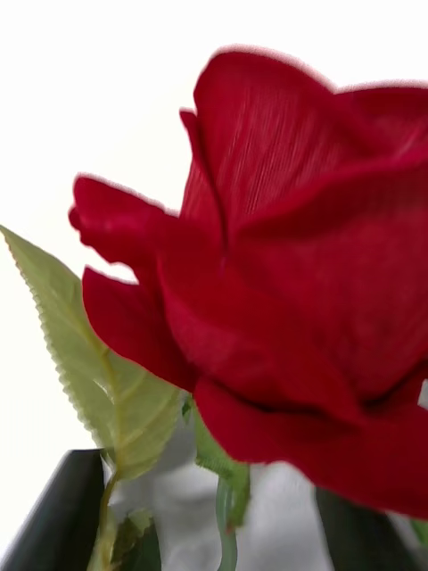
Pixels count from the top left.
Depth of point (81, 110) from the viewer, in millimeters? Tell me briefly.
About 125 mm from the camera.

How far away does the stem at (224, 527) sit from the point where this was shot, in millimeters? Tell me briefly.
108 mm or so.

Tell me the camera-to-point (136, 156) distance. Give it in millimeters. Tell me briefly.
Roughly 122 mm from the viewpoint.

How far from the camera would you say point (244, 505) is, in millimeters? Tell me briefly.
109 mm, roughly.

